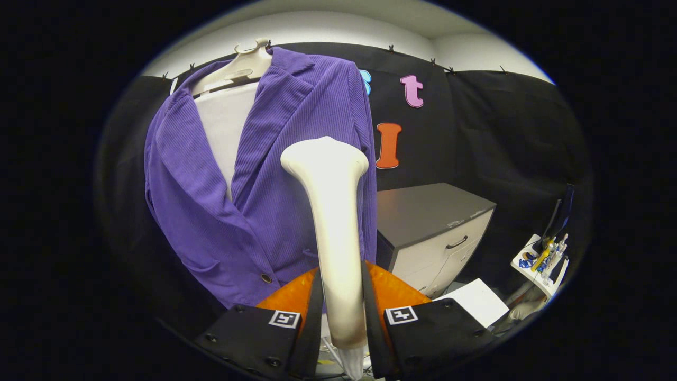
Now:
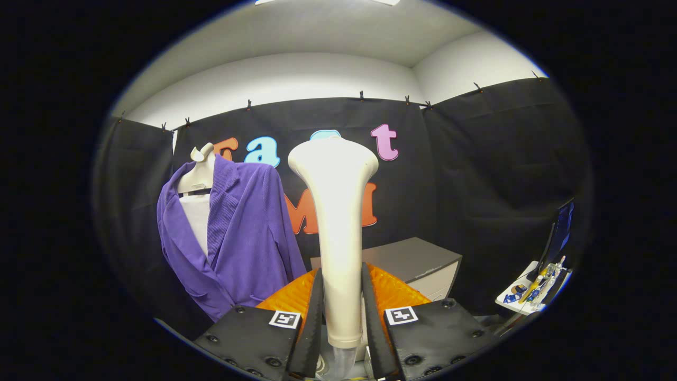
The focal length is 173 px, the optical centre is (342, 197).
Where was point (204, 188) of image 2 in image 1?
[249, 76]
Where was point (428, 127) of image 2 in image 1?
[451, 88]
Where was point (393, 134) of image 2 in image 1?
[420, 85]
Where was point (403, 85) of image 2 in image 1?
[425, 51]
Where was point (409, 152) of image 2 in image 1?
[432, 105]
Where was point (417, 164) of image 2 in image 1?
[439, 117]
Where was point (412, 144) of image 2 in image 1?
[436, 99]
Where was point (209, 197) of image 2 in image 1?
[258, 83]
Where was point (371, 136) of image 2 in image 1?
[400, 82]
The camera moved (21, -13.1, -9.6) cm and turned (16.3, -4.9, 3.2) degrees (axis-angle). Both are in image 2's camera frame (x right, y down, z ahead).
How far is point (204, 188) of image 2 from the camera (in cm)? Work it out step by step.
Match in image 1: (249, 76)
Lens distortion: too large to triangulate
Depth ≈ 33.8 cm
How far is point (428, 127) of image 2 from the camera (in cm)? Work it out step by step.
Match in image 1: (451, 88)
Lens distortion: too large to triangulate
Depth ≈ 121.2 cm
